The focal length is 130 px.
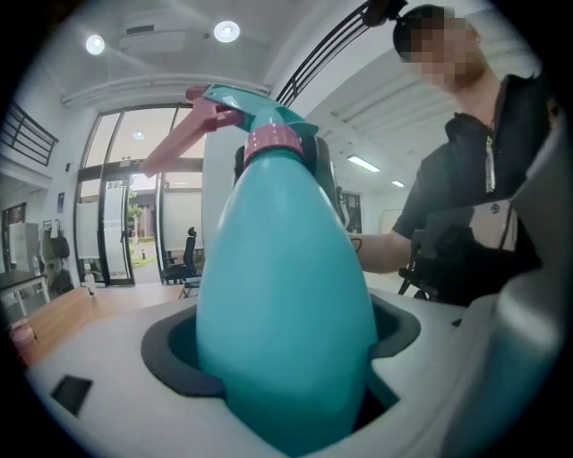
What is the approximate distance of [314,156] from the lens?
103 mm

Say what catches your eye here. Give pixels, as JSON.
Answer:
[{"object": "pink trigger", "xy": [179, 133]}]
